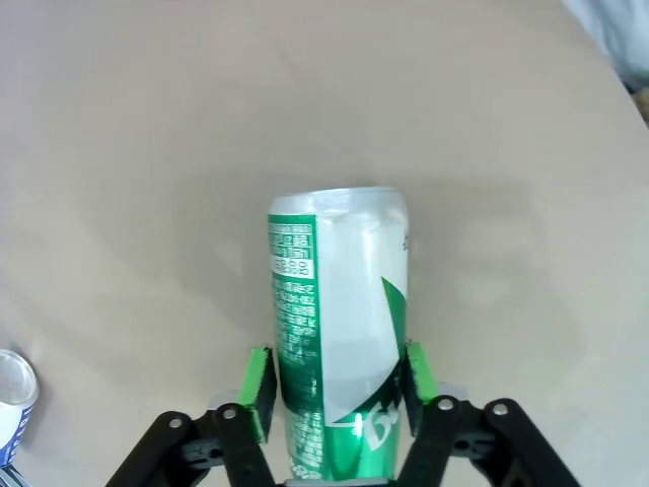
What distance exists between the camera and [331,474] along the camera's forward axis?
4.73 inches

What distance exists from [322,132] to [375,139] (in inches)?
0.95

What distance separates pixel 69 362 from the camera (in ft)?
0.645

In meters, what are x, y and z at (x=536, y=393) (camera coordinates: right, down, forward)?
(0.122, 0.084, 0.175)

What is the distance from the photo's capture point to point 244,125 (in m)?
0.164

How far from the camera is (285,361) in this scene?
127mm

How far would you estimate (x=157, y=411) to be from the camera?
0.195 meters

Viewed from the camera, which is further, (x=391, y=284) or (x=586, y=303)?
(x=586, y=303)

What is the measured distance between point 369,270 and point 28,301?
23.0 cm

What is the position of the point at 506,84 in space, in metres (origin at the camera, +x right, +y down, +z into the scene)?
(0.088, -0.077, 0.151)

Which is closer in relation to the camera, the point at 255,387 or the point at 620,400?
the point at 255,387

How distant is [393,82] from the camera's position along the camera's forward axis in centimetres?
15.6

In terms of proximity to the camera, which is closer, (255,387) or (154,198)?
(255,387)

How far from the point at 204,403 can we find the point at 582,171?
0.240m

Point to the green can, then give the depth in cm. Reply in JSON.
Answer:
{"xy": [340, 294], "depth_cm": 11.5}

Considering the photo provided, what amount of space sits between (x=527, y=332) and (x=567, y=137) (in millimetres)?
102

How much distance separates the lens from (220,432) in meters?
0.094

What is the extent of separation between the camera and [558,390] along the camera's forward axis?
0.174m
